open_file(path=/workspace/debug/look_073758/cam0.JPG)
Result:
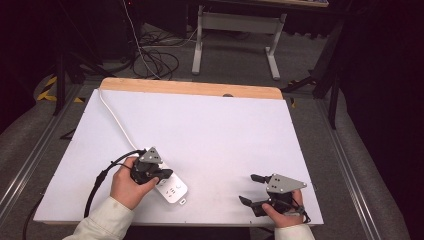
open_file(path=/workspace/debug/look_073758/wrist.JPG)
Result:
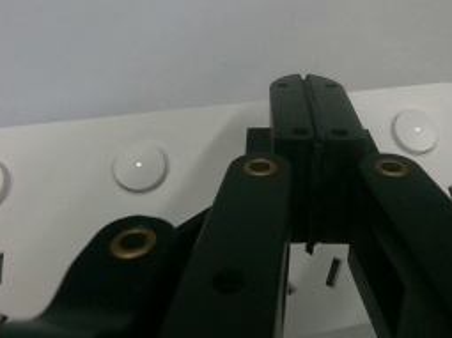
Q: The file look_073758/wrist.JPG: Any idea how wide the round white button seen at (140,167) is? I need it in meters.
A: 0.014
